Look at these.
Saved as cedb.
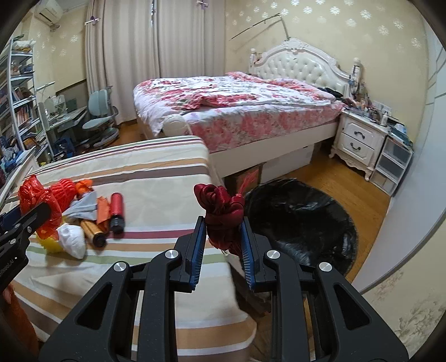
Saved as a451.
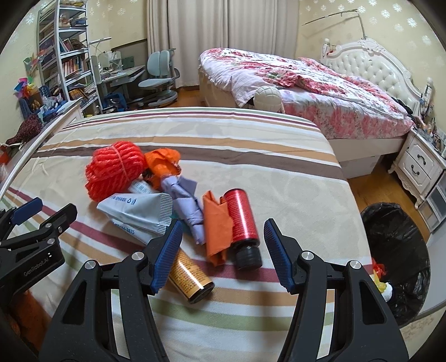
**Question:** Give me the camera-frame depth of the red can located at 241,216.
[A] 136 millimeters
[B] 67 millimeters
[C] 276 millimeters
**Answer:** [A] 136 millimeters

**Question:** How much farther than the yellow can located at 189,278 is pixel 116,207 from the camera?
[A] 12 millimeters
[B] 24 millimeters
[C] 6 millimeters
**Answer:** [B] 24 millimeters

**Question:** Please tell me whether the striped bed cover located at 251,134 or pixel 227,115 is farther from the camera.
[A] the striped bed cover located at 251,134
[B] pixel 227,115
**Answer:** [B] pixel 227,115

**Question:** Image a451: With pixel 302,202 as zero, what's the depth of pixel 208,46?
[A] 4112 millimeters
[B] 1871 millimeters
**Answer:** [B] 1871 millimeters

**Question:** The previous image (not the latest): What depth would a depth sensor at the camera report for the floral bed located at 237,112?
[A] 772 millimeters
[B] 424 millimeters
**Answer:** [A] 772 millimeters

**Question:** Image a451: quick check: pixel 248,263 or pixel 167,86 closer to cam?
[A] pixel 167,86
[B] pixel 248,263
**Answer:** [B] pixel 248,263

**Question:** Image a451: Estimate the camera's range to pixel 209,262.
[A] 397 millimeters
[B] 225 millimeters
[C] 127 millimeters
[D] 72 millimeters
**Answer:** [C] 127 millimeters

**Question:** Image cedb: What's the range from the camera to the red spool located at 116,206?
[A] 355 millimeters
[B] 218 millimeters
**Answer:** [B] 218 millimeters

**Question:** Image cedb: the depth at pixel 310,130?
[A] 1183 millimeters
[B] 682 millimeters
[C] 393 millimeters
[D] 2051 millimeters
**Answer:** [A] 1183 millimeters

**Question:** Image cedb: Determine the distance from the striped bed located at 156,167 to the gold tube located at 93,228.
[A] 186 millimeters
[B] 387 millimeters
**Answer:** [A] 186 millimeters

